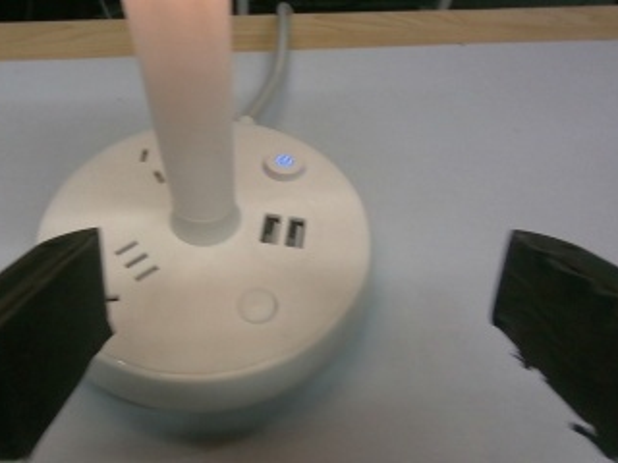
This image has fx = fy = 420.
Q1. Jaw opening for the round button located at column 255, row 303 in mm?
A1. The round button located at column 255, row 303: about 11 millimeters.

Q2. Can you tell how far the small USB port located at column 296, row 232 is from the camera in mm?
A2. The camera is 142 millimeters from the small USB port located at column 296, row 232.

Q3. camera to the round button located at column 255, row 303 distance pls
Use mm.
A3. Roughly 125 millimeters from the viewpoint.

